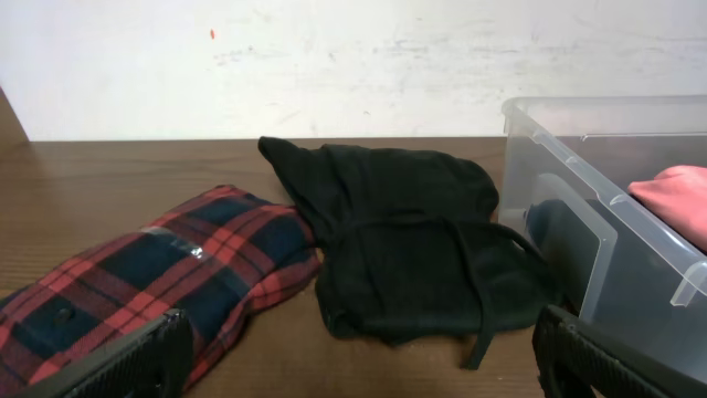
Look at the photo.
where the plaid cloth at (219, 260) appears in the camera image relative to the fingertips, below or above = above
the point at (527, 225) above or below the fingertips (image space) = above
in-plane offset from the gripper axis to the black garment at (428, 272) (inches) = 2.1 right, then 3.7 down
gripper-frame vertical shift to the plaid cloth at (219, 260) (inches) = 3.7 down
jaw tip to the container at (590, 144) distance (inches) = 15.3
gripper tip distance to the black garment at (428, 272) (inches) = 7.1
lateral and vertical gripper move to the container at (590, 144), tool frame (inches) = 9.8 right, then 1.6 down
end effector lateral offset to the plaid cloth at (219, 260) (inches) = 4.2 left
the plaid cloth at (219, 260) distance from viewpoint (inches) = 11.0
